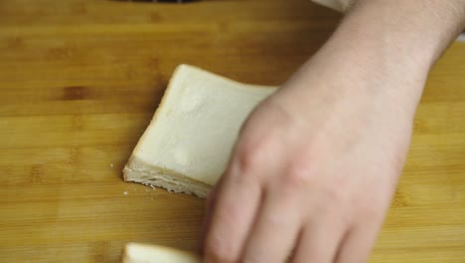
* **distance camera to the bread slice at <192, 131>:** 61.6 cm.
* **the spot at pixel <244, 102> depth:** 64.3 cm.
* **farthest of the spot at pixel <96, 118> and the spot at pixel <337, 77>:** The spot at pixel <96, 118>.
